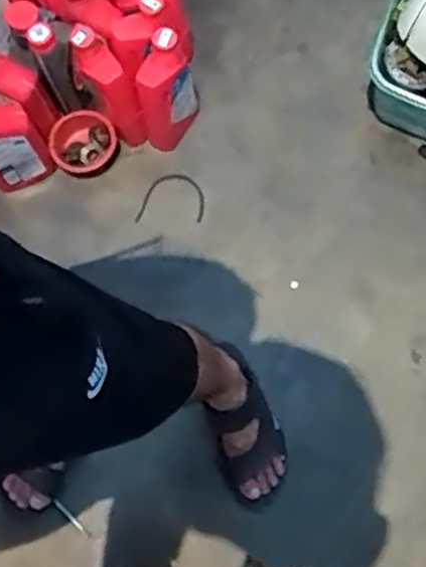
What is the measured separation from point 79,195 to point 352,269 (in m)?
0.52

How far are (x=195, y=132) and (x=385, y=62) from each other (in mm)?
361

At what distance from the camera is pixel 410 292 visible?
1.24 metres

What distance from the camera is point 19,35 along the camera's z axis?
1265mm

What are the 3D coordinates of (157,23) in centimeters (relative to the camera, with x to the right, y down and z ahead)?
(-9.0, -42.7, 120.3)

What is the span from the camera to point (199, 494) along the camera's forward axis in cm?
120.6

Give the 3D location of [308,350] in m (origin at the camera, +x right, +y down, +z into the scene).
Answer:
(0.166, 0.115, 1.246)

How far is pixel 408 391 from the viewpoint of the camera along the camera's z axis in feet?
3.94

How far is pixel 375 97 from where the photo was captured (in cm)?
121.9

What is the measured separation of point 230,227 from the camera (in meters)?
1.32

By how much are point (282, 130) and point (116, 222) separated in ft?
1.16

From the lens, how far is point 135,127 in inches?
51.45

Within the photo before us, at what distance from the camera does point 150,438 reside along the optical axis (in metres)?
1.22

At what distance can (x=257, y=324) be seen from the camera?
1263mm

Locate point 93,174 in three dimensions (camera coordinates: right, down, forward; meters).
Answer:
(-0.220, -0.202, 1.366)

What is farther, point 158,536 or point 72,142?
point 72,142

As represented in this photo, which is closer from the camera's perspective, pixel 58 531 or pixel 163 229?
pixel 58 531

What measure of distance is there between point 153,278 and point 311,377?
1.097 feet

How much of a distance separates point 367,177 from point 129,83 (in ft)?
1.48

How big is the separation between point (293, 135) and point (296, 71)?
122 mm

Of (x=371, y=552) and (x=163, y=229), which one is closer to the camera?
(x=371, y=552)
